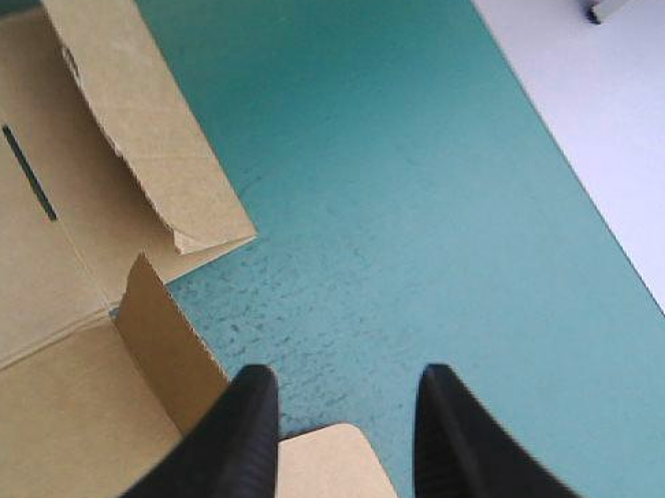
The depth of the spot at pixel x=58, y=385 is 14in.
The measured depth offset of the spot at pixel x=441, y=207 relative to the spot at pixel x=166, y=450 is 5in.
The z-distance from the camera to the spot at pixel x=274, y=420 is 4in.
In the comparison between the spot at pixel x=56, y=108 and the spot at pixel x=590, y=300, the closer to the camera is the spot at pixel x=56, y=108.
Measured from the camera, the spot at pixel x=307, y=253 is 17in away.
